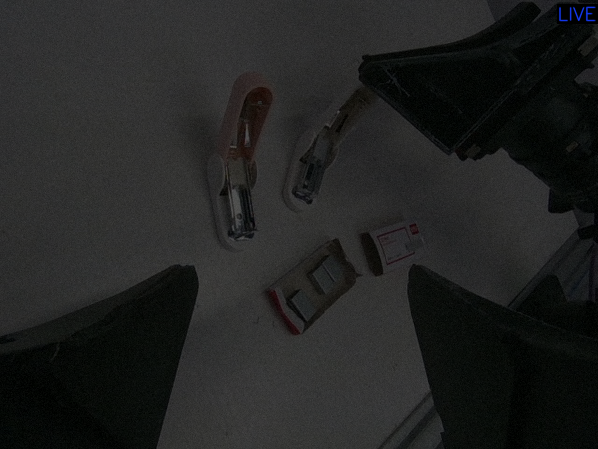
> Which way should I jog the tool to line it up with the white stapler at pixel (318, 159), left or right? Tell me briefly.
Right, I think.
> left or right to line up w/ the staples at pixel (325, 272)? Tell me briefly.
right
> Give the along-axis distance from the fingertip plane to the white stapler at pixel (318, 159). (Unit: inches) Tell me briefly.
The white stapler at pixel (318, 159) is 5.7 inches ahead.
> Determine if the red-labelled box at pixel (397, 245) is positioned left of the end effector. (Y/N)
N.
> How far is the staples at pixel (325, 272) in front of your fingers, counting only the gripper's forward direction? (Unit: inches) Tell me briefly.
Roughly 2.9 inches.
